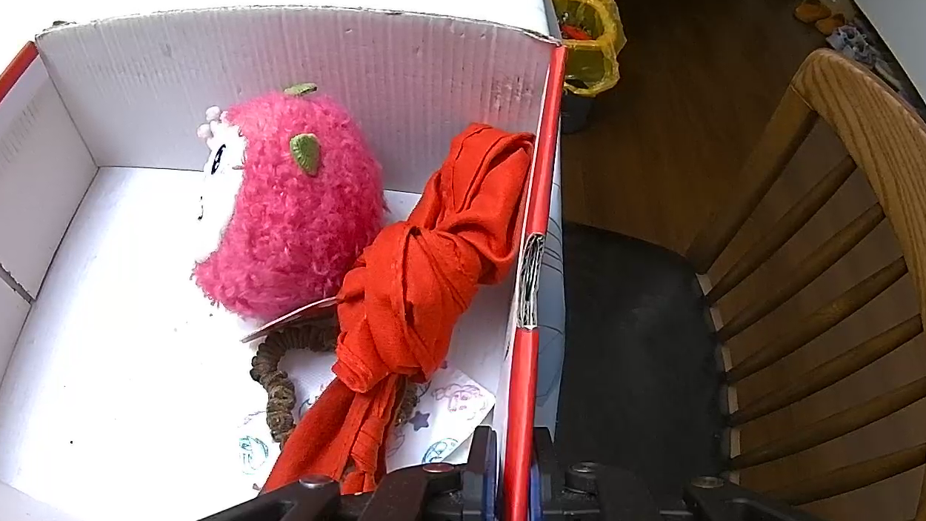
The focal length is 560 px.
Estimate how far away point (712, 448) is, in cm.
55.4
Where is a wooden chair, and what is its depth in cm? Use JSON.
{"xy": [921, 288], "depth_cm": 32.5}
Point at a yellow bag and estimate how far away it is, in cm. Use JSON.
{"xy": [589, 30], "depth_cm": 116.0}
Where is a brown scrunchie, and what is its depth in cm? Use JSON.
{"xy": [278, 385], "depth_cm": 21.4}
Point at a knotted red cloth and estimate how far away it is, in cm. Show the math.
Position in the image: (434, 274)
Endpoints: (343, 278), (449, 343)
Apparent span = sqrt((449 - 343)**2 + (343 - 278)**2) = 124 px
Actual span ~ 4.6 cm
Depth = focal length * actual span / apparent span = 560 * 4.6 / 124 = 20.8 cm
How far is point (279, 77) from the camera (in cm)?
20.3
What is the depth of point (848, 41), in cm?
147.0
